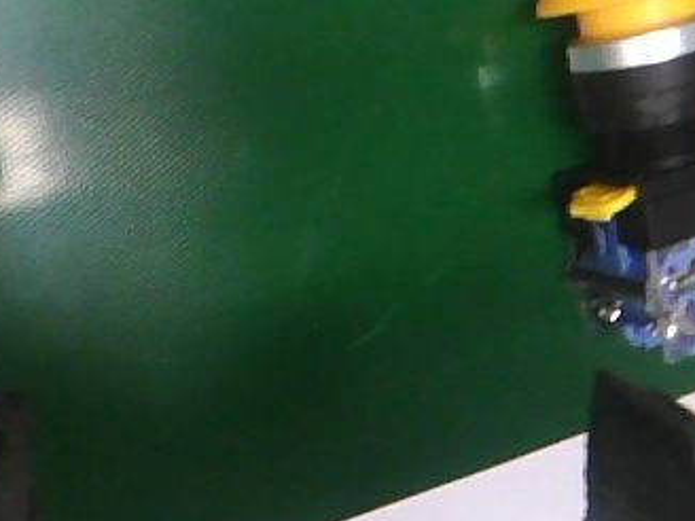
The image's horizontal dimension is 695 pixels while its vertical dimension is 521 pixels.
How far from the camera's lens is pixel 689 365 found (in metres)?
0.25

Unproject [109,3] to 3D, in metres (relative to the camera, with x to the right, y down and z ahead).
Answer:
(-0.045, -0.049, 0.193)

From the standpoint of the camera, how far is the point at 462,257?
225 millimetres

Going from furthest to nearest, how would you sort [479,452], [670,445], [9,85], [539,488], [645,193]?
[539,488] → [479,452] → [645,193] → [9,85] → [670,445]

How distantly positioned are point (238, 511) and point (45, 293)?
5.9cm

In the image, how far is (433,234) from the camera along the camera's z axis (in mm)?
222

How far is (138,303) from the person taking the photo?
0.20 meters

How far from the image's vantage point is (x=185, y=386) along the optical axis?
0.672 feet

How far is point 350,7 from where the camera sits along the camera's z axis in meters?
0.21

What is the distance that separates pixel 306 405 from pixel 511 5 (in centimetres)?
9.6

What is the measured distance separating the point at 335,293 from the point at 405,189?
0.03 m

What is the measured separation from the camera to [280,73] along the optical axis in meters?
0.21

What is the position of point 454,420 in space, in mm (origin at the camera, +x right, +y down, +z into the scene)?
(23, 35, 229)

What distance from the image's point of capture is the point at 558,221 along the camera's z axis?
23.3cm

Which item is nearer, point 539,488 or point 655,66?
point 655,66

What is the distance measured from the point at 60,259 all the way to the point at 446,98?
87mm

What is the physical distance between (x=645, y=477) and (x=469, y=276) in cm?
11.8

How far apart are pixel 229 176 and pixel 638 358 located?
0.350 feet

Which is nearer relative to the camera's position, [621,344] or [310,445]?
[310,445]

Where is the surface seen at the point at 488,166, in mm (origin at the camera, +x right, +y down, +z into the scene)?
(30, -20, 225)

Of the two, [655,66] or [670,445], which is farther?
[655,66]

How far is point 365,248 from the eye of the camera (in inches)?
8.55

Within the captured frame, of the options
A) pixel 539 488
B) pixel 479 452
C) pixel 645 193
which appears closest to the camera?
pixel 645 193
